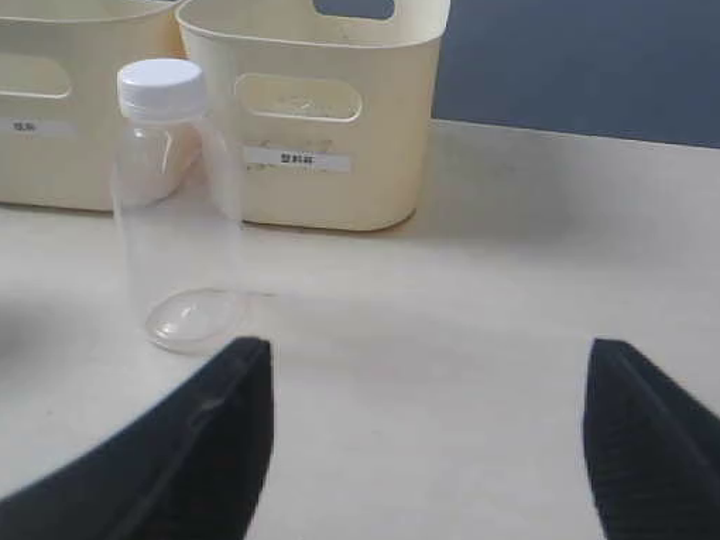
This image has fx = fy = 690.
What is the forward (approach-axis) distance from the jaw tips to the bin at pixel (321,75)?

32.5cm

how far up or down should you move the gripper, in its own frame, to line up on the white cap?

0.8cm up

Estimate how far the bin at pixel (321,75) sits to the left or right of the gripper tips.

6.7cm to the left

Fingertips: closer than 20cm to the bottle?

no

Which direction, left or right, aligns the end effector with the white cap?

left

